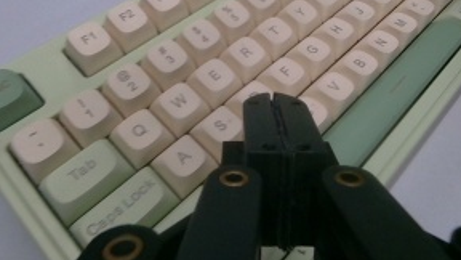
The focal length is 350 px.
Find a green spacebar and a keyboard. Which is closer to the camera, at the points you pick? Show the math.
Green spacebar: pixel (359, 130), depth: about 13.7 cm
Keyboard: pixel (344, 12), depth: about 17.3 cm
Comparison: 13.7 < 17.3
Closer to the camera: green spacebar
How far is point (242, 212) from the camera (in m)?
0.061
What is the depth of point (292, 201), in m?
0.076
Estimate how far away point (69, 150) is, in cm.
12.3
